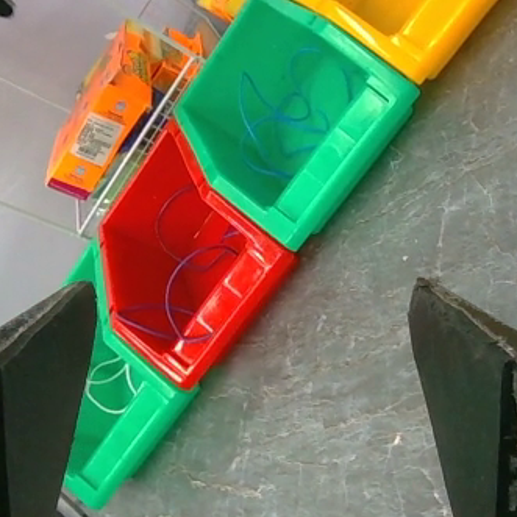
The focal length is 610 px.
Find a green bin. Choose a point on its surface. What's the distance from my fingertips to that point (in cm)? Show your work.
Where the fingertips would meet: pixel (250, 300), depth ≈ 14.9 cm
Green bin: pixel (291, 108), depth ≈ 49.6 cm
Forward = object depth - fingertip depth = 49.6 - 14.9 = 34.7 cm
Right of the fingertips ≈ 2.8 cm
Down from the fingertips ≈ -11.3 cm
Straight-line distance = √(forward² + right² + down²) = √(34.7² + 2.8² + (-11.3)²) = 36.6 cm
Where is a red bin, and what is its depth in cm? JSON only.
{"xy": [160, 228], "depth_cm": 52.6}
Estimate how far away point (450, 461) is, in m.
0.12
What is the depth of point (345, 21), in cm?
34.4
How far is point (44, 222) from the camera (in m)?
0.79
